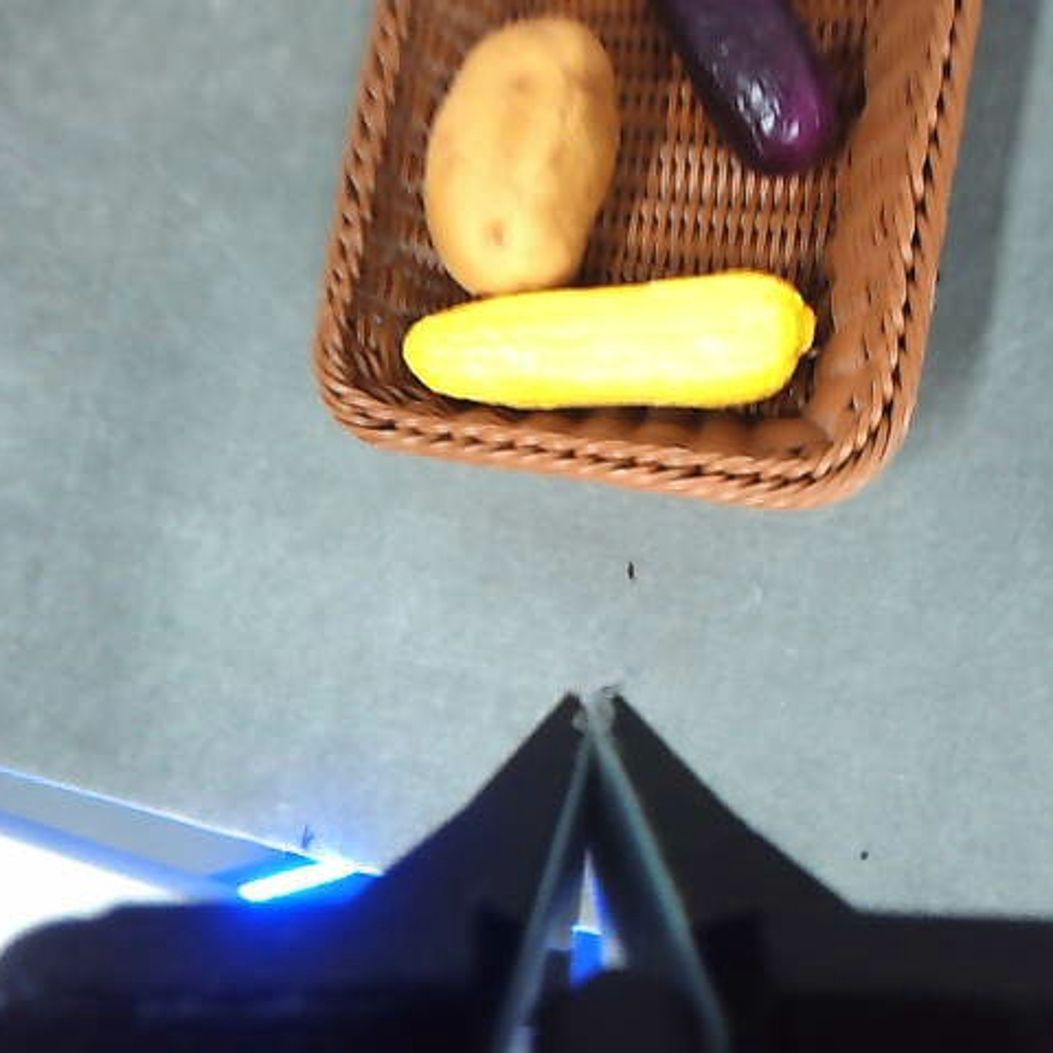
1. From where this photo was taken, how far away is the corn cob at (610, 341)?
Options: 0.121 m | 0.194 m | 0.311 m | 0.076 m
0.311 m
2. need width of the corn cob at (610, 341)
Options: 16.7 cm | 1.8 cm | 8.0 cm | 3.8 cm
3.8 cm
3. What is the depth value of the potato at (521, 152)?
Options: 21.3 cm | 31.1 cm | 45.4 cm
31.1 cm
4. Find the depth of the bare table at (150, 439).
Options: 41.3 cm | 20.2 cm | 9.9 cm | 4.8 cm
41.3 cm
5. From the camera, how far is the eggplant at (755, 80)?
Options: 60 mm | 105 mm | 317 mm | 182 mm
317 mm
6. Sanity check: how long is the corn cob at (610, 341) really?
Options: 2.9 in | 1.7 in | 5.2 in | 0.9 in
5.2 in
